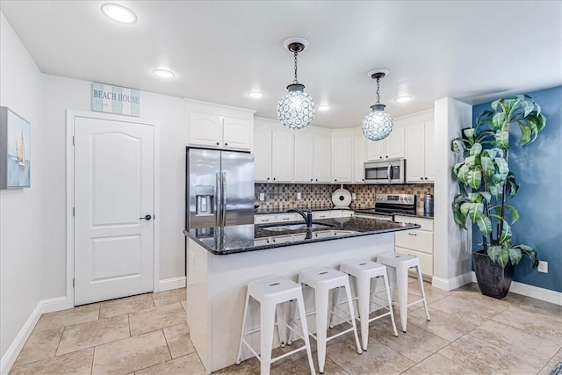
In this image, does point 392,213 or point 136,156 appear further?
point 392,213

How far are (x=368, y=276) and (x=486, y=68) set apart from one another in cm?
220

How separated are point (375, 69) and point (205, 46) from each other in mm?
1538

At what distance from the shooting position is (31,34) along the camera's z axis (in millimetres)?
2107

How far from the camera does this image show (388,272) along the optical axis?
2805mm

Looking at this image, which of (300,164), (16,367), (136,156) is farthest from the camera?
(300,164)

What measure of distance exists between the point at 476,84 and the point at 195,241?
325 cm

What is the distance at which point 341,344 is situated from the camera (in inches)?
88.3

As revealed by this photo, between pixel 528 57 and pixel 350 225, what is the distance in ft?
6.78

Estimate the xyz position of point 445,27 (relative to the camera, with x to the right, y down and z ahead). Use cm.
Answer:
(114, -111, 198)

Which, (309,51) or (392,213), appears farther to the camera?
(392,213)

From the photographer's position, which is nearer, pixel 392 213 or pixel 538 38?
pixel 538 38

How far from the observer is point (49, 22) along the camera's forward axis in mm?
1956

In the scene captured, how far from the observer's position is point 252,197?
12.5 feet

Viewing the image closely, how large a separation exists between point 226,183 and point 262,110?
4.04 feet

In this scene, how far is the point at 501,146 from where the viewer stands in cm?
313

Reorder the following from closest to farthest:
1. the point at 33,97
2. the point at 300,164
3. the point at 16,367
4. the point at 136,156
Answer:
the point at 16,367, the point at 33,97, the point at 136,156, the point at 300,164

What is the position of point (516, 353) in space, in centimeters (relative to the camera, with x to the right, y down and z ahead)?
(178, 125, 215)

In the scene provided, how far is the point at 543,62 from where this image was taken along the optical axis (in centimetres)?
251

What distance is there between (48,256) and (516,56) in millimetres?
4685

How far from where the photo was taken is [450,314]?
2.80 meters

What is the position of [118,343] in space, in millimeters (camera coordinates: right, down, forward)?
(-1294, 1241, 2266)

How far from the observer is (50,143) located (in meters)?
2.86
